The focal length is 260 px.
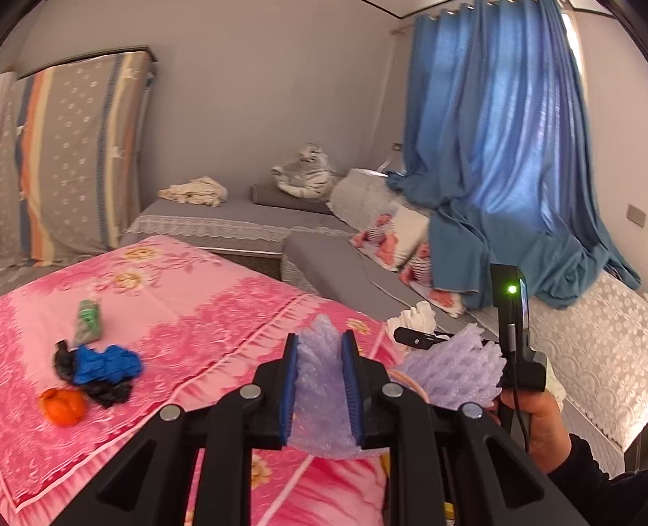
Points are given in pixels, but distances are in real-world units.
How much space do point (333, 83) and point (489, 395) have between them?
2777mm

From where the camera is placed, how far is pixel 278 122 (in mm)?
2169

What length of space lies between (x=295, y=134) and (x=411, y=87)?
1.16 m

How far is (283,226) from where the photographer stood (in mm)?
1630

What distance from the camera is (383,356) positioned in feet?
1.46

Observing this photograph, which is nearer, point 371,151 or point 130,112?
point 130,112

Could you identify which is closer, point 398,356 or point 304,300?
point 398,356

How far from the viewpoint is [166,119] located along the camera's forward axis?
68.92 inches

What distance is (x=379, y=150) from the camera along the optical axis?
2554 millimetres

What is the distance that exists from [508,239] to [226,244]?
59.20 inches

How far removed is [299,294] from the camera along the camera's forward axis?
56.0 cm

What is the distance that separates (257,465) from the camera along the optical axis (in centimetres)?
20.4

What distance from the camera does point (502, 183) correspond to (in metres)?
1.12

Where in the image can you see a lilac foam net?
(323, 396)

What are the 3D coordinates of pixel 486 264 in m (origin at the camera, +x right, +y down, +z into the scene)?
(0.683, 0.000, 0.959)

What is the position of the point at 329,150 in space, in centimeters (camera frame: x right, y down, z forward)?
(6.1, -111.9, 247.2)

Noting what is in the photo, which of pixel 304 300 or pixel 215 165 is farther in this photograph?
pixel 215 165

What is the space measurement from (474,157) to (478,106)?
397 mm
